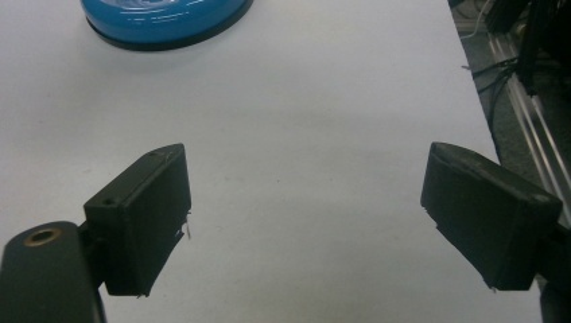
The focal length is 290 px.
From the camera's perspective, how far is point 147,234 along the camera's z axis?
0.073m

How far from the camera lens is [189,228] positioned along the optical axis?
5.73 inches

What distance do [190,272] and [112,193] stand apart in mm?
78

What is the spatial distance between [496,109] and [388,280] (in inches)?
46.92

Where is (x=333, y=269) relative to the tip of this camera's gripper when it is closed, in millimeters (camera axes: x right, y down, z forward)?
(13, 40, 19)

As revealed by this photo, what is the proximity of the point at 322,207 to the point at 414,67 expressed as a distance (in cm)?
11.9

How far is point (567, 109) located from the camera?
1020mm

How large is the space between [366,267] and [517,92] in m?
1.289

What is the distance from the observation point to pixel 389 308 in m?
0.122

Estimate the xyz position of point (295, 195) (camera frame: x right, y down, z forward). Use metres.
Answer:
(0.006, 0.017, 0.152)

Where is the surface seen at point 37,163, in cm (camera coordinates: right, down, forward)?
(-14.6, 0.1, 17.1)

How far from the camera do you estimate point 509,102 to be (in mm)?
1055

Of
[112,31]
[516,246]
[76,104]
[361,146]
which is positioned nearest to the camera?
[516,246]

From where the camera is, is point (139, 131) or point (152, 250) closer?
point (152, 250)

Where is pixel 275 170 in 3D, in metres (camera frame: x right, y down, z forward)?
(-0.005, 0.004, 0.160)

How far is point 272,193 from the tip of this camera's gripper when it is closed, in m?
0.044

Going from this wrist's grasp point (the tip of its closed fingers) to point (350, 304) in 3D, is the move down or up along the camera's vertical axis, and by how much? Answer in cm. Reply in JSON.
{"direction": "down", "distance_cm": 5.2}

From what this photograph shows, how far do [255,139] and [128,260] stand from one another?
0.112 meters

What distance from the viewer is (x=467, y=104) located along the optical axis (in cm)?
17.6

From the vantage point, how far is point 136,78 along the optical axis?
8.05 inches

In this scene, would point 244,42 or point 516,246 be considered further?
point 244,42

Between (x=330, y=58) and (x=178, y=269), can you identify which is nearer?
(x=178, y=269)

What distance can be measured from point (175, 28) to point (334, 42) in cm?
11.6

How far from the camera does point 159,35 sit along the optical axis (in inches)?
8.31

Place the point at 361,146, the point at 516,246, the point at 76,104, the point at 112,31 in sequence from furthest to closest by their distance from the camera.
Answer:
1. the point at 112,31
2. the point at 76,104
3. the point at 361,146
4. the point at 516,246

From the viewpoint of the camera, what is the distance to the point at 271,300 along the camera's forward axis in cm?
12.6

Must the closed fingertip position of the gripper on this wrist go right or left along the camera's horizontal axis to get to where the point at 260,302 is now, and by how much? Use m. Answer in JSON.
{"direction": "left", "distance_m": 0.019}
